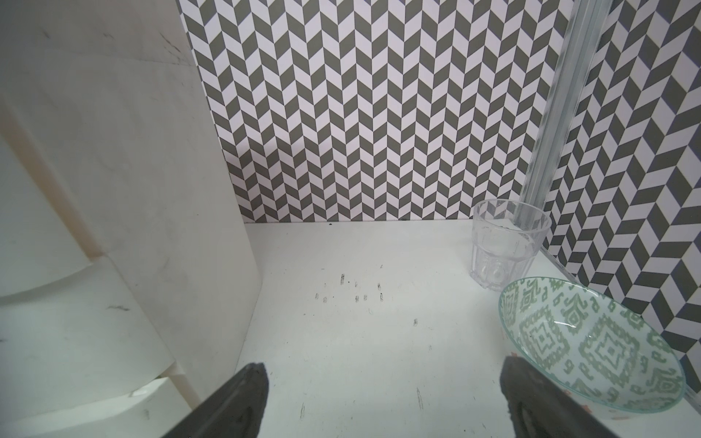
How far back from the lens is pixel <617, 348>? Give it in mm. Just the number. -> 205
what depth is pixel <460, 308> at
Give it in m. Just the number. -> 0.293
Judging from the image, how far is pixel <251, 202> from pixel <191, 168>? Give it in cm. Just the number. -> 31.4
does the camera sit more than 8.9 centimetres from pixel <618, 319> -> Yes
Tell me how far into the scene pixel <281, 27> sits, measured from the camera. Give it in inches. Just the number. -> 14.3
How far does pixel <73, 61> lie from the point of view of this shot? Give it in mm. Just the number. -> 103
